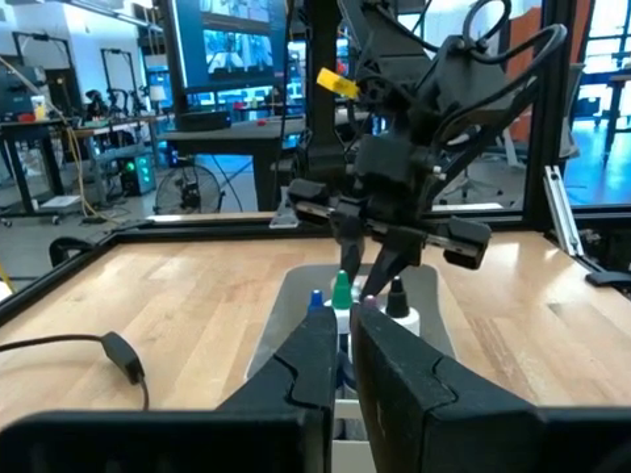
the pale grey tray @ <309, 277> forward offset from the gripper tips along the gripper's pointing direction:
27 centimetres
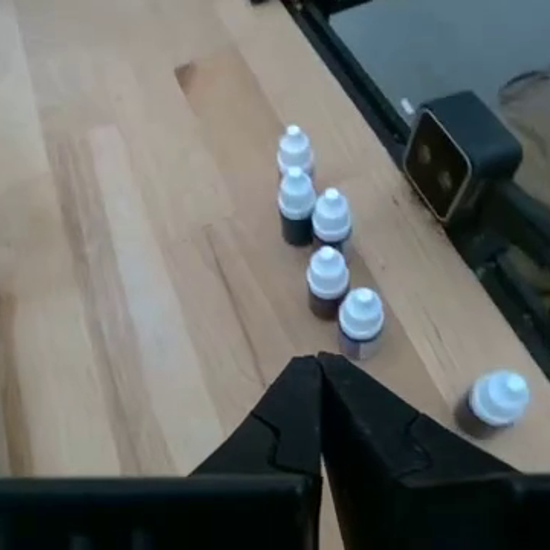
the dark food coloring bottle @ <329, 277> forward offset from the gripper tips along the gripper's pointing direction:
9 centimetres
